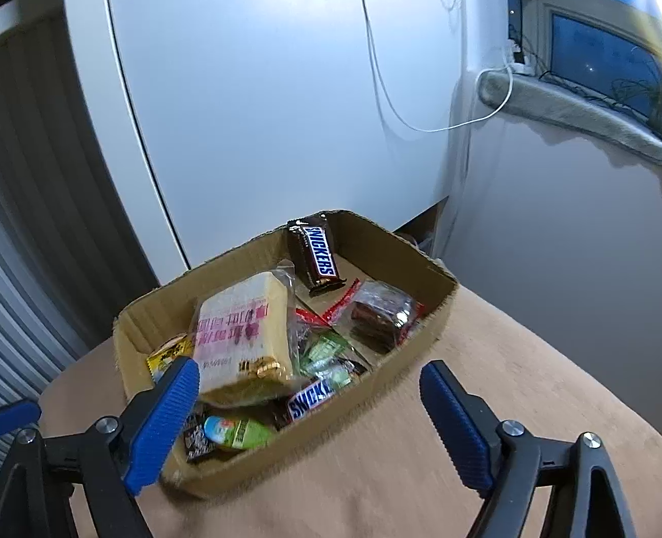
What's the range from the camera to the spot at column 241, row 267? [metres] approx. 0.300 m
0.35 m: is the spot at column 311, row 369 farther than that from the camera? no
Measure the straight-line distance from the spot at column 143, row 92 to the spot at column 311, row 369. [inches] approx. 11.3 in
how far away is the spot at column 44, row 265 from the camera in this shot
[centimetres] approx. 30.4 cm
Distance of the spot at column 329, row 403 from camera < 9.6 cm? no
